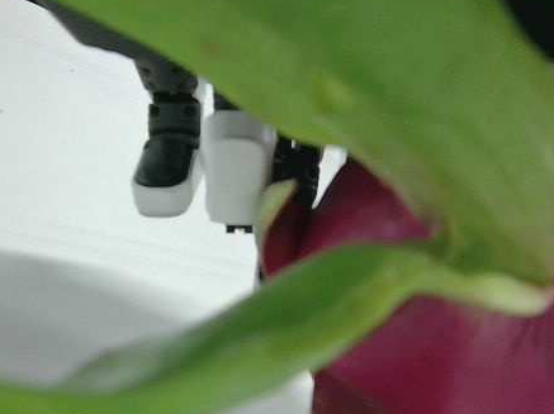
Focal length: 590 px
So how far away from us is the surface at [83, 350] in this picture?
approximately 202 millimetres
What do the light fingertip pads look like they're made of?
They look like white plastic or rubber.
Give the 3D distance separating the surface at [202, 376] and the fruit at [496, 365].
approximately 48 millimetres
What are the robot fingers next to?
A magenta and green object
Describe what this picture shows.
A close-up of a magenta object with green leaf-like scales, resembling a dragon fruit, with black and white robot fingers behind it against a white background.
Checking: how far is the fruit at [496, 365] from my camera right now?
approximately 96 millimetres
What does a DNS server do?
Translates domain names to IP addresses
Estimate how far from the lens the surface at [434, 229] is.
approximately 90 millimetres
